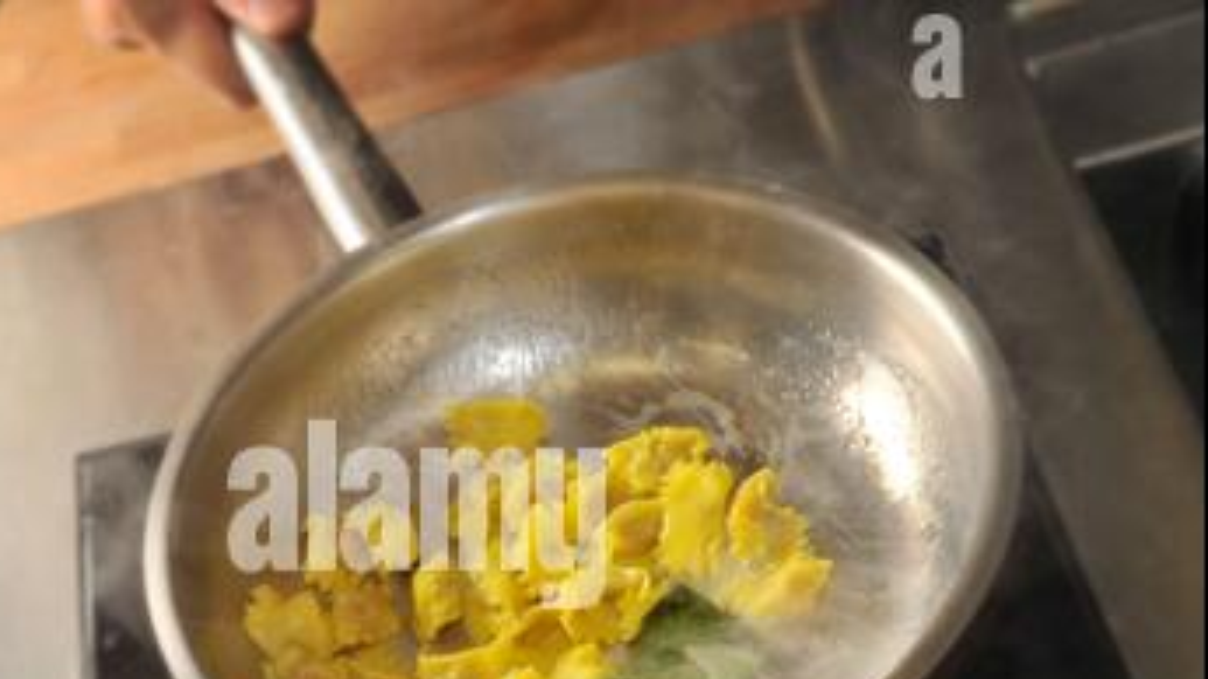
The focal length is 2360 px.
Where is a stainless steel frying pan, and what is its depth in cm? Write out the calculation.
Location: (611, 369)
Opposite edges: (218, 383), (1017, 474)
Span in pixels = sqrt((1017 - 218)**2 + (474 - 383)**2) = 804 px
Real span ~ 26.8 cm
Distance = focal length * real span / span in pixels = 2360 * 26.8 / 804 = 78.7 cm
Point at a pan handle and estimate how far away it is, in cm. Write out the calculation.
Location: (323, 138)
Opposite edges: (239, 26), (383, 229)
Span in pixels = sqrt((383 - 239)**2 + (229 - 26)**2) = 249 px
Real span ~ 8.4 cm
Distance = focal length * real span / span in pixels = 2360 * 8.4 / 249 = 79.6 cm
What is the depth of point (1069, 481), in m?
0.74
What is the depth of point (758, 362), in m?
0.80
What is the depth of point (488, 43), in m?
0.91
